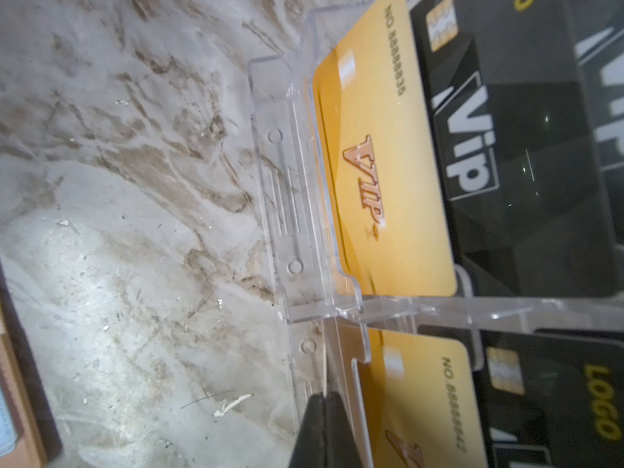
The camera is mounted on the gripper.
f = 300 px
Prompt: in my own camera frame should I move up or down so I'm pointing straight at the gold credit card located at (395, 252)
Response: up

Prompt: Distance the end effector must still advance to come level with the gold credit card located at (395, 252)? Roughly is fine.
Response: 2 cm

Prompt: side-to-side offset of the gold credit card located at (395, 252) from fingertips
Roughly is fine.
Response: 2 cm to the right

